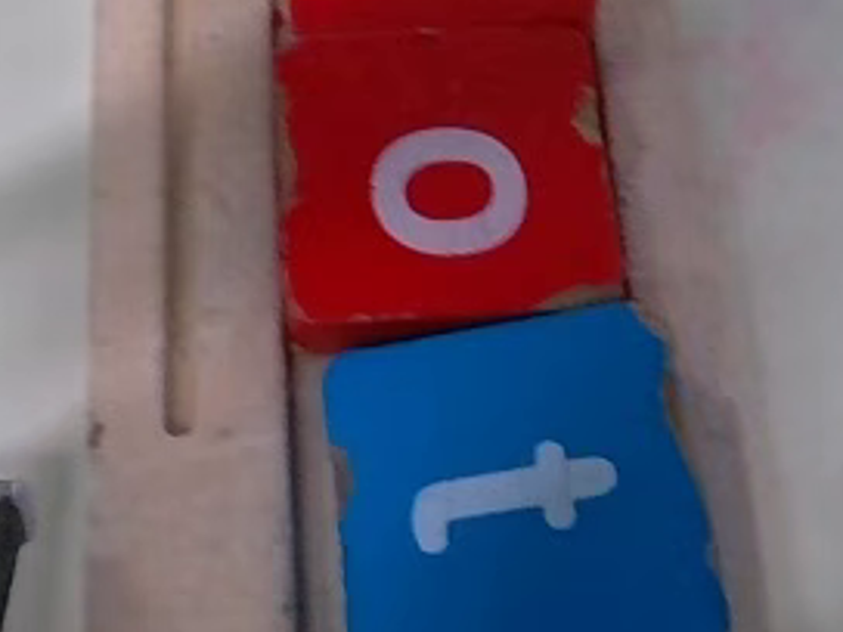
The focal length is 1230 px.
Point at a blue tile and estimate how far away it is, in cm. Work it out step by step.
Position in the image: (528, 522)
Edges: (346, 538), (691, 479)
Apparent size = sqrt((691 - 346)**2 + (538 - 479)**2) = 350 px
Actual size ~ 2.9 cm
Distance from the camera = focal length * actual size / apparent size = 1230 * 2.9 / 350 = 10.2 cm
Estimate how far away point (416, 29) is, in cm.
11.8
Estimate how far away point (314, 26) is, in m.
0.119
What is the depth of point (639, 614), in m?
0.098
